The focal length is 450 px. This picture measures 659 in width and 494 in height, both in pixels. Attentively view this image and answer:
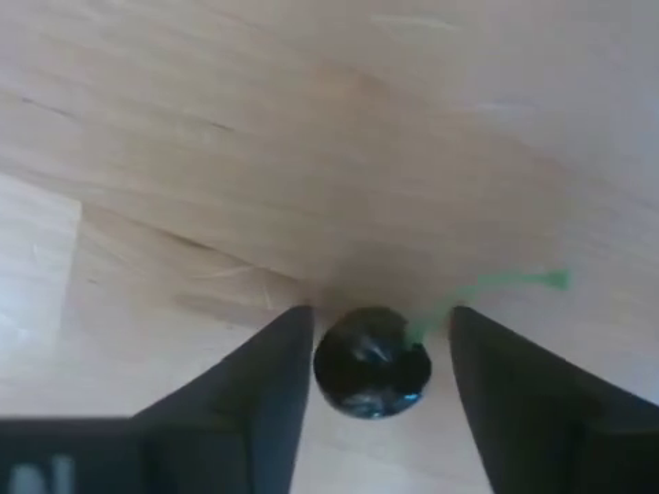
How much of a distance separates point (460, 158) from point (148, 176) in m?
0.07

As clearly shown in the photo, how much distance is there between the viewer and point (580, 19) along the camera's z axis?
82mm

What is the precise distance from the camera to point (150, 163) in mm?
96

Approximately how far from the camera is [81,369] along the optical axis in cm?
11.8

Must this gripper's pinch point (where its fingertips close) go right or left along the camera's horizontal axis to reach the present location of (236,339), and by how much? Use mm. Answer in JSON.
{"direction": "left", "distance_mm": 37}

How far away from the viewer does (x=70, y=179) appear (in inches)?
3.87

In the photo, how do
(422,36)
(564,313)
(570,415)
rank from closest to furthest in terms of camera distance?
(570,415) < (422,36) < (564,313)

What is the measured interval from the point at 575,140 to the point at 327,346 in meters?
0.07

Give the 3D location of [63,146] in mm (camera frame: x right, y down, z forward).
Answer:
(-56, -21, 95)

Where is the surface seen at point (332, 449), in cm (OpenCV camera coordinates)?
(0.1, 5.7, 12.6)

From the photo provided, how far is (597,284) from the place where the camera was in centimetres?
10.3

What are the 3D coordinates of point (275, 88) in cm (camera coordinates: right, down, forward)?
(-1.1, -3.2, 8.9)

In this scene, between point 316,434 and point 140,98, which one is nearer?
point 140,98

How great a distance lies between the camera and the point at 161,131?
0.307ft

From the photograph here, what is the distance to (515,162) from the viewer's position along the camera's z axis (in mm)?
93

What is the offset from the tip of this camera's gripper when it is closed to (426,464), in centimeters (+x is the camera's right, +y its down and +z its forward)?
(1.3, 4.4, 1.8)

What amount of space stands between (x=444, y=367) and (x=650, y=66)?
3.13 inches

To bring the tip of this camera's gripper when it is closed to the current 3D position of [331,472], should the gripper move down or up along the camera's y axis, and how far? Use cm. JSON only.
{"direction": "down", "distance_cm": 4.7}

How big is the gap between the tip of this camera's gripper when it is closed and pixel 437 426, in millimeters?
37

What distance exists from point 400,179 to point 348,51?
28 millimetres

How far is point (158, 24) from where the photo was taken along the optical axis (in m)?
0.09

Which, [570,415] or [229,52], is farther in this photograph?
[229,52]

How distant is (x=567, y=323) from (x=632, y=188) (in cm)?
3.5

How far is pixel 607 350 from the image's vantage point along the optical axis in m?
0.11

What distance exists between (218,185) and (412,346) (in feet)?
0.18

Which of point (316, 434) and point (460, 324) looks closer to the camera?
point (460, 324)

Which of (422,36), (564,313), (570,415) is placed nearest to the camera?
(570,415)
